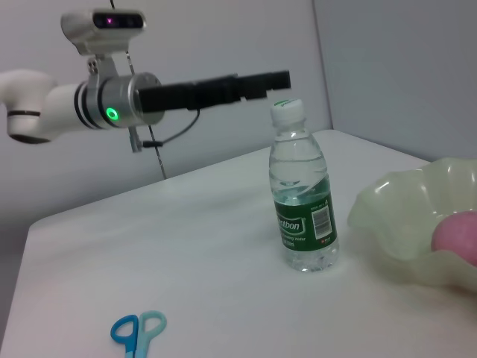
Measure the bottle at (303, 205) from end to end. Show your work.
Actual size ≈ 18.1 cm
Edge pixels: (286, 100), (314, 270)
Size in pixels = √((314 - 286)² + (270 - 100)²) = 172 px
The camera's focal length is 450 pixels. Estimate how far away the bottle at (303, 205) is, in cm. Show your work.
Depth = focal length · actual size / size in pixels = 450 · 18.1 / 172 = 47.4 cm
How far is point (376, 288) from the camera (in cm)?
43.5
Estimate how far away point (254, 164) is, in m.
0.83
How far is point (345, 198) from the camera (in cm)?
62.4
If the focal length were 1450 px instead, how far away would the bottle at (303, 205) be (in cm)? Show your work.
Depth = focal length · actual size / size in pixels = 1450 · 18.1 / 172 = 152.6 cm
